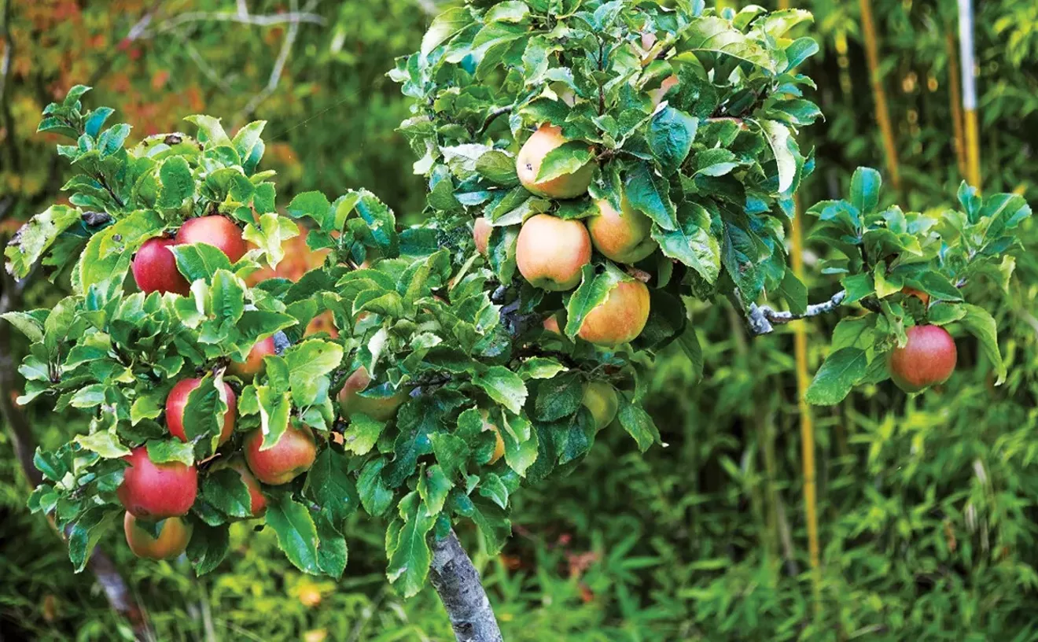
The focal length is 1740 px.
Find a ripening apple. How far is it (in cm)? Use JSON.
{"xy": [537, 158], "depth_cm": 152.9}
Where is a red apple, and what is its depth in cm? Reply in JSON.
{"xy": [156, 486], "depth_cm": 150.8}
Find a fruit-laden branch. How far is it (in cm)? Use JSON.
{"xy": [781, 317], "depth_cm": 185.3}
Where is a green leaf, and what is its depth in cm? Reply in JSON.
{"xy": [410, 547], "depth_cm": 154.9}
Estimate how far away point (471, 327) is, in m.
1.551
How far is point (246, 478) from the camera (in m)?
1.578
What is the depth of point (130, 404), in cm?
151.8
